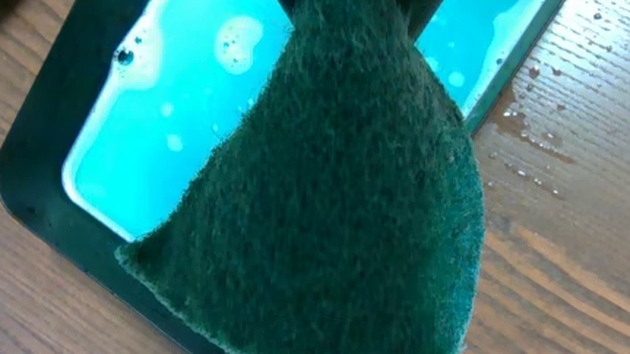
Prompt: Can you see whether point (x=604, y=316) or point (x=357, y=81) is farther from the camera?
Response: Point (x=604, y=316).

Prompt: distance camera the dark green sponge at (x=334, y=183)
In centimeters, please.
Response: 7.4cm.

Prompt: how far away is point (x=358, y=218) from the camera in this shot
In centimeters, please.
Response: 7.5cm.

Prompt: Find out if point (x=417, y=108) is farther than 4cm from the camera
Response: Yes.

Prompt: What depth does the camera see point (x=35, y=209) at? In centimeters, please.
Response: 25.2cm.

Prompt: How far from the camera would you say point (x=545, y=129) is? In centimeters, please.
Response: 21.5cm.

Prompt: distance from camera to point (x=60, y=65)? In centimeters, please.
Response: 24.2cm.

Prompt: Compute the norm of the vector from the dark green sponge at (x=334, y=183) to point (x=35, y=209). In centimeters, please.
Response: 22.9cm.

